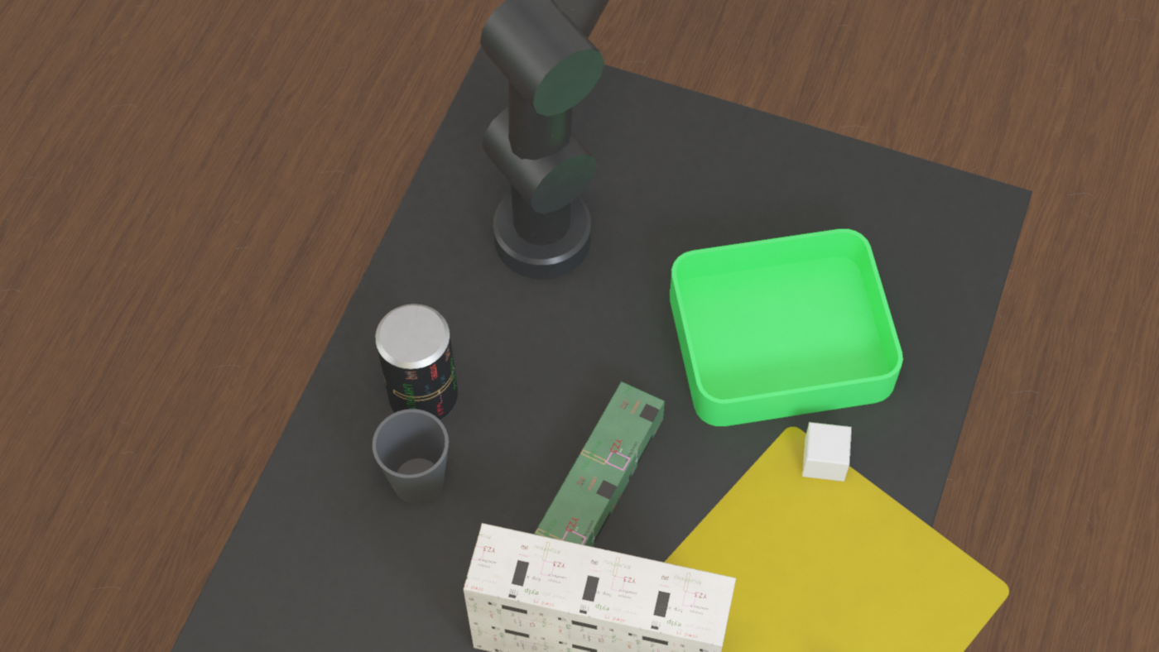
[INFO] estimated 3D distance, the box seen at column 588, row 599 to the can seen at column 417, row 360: 0.28 meters.
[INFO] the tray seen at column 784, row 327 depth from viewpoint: 1.67 meters.
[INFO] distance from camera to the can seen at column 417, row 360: 1.52 meters.
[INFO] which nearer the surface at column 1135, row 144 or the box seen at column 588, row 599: The box seen at column 588, row 599.
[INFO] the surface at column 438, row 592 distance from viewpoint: 1.54 meters.
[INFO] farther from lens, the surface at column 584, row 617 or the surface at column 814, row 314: The surface at column 814, row 314.
